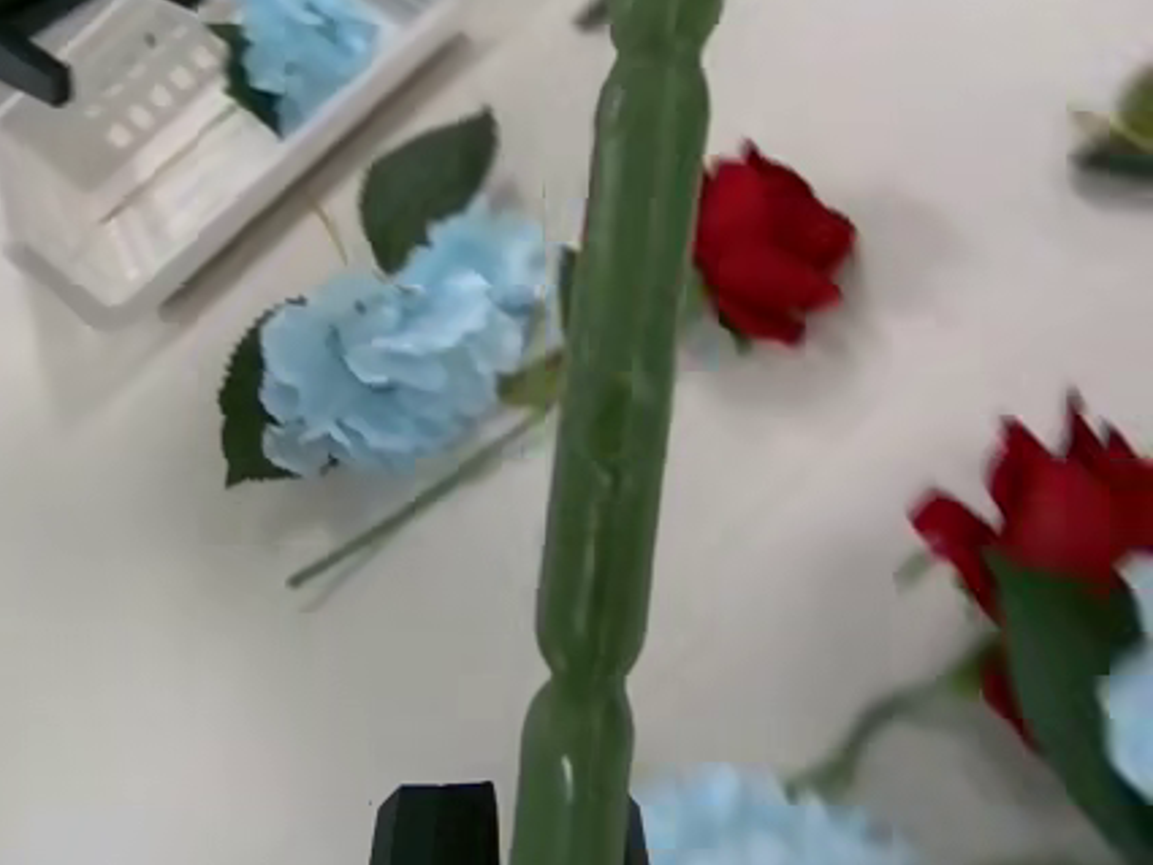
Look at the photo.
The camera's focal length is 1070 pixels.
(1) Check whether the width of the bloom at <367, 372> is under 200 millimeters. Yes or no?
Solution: Yes
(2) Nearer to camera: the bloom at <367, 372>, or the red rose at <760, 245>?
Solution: The red rose
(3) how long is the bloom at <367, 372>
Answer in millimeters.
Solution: 165 millimeters
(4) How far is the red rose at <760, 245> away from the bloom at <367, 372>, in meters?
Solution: 0.201 meters
